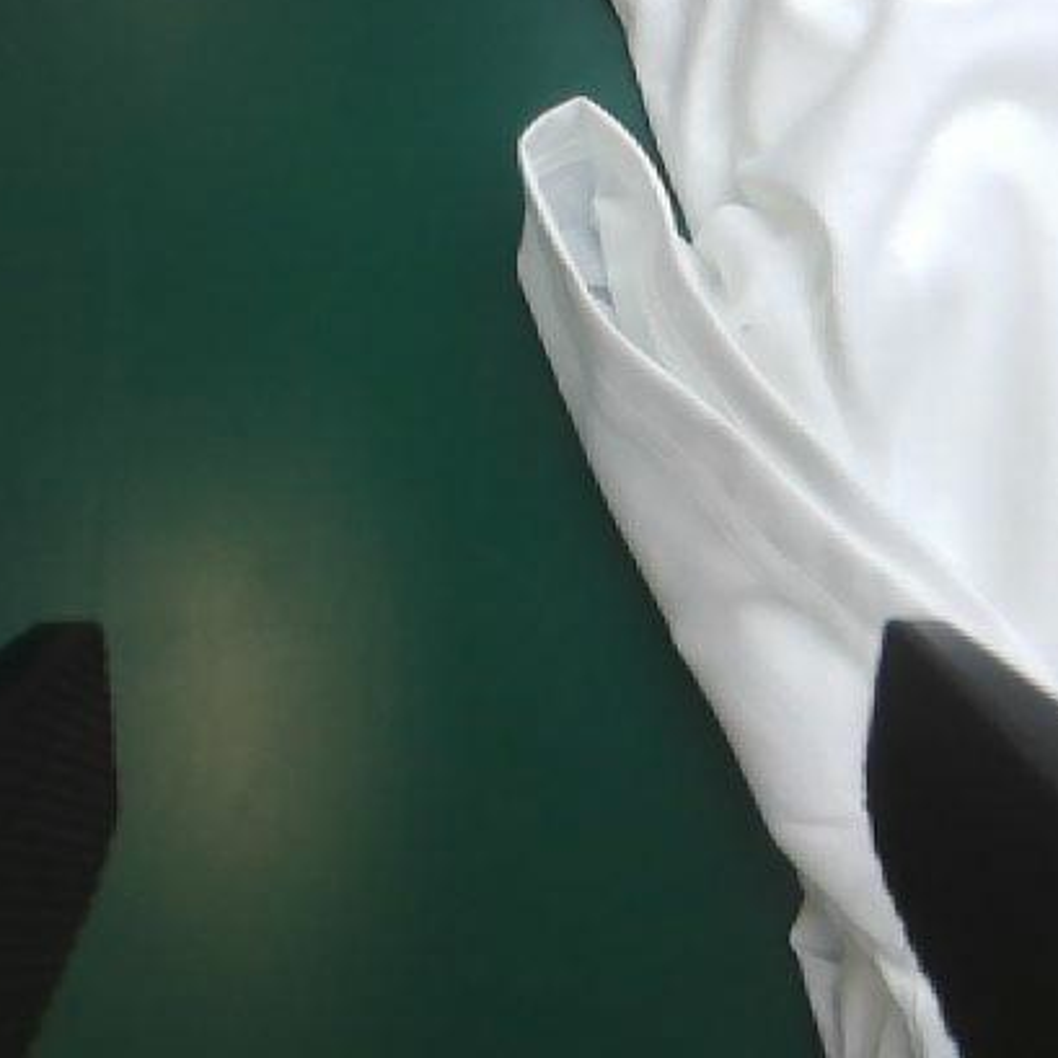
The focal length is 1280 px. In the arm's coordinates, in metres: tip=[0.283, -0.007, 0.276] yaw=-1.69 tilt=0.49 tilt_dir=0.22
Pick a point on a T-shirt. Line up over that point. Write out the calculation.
T-shirt: at (971, 360)
Spot straight below the gripper: (634, 577)
Offset right in the image ~ 0.079 m
Offset up in the image ~ 0.049 m
Image right, in the arm's axes = (cos(yaw), sin(yaw)) = (cos(-1.69), sin(-1.69)) = (-0.119, -0.993)
Image up, in the arm's axes = (-sin(yaw), cos(yaw)) = (0.993, -0.119)
Move = offset right * image right + offset up * image up = 0.079 * (-0.119, -0.993) + 0.049 * (0.993, -0.119) = (0.039, -0.084) m
Goal = tip + move = (0.283, -0.007) + (0.039, -0.084) = (0.322, -0.091) m
Distance to move = sqrt(0.039**2 + (-0.084)**2) = 0.093 m
Lined up to begin with (within 0.02 m)? 0.093 >= 0.02, so no
